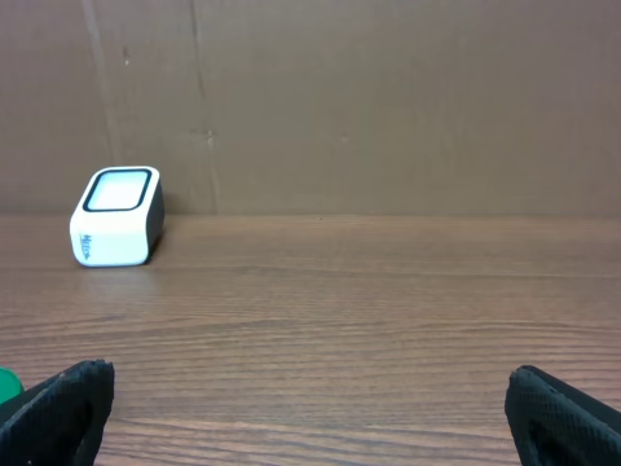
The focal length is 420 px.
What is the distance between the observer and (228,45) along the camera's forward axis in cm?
54.0

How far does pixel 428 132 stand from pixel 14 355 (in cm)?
53.2

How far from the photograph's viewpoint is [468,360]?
35.5 cm

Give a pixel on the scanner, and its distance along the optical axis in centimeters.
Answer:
[118, 216], 48.6 centimeters

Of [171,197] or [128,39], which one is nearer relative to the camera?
[128,39]

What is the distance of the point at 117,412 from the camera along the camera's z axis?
1.021 ft

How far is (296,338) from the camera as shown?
38.3 centimetres

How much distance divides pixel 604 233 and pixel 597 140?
4.99 inches

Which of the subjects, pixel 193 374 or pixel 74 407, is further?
pixel 193 374

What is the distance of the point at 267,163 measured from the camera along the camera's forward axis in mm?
607

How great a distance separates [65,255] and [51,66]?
26.2 cm

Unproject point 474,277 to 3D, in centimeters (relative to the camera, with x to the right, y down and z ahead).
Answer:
(18.3, 5.0, 47.1)

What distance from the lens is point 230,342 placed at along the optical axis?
14.92 inches

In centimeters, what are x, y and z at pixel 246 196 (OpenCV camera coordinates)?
(-9.7, -5.6, 63.1)

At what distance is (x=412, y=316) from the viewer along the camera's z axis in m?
0.411

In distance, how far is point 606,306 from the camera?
1.383 feet

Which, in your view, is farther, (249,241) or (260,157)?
(260,157)

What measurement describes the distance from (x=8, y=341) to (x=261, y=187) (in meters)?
0.359
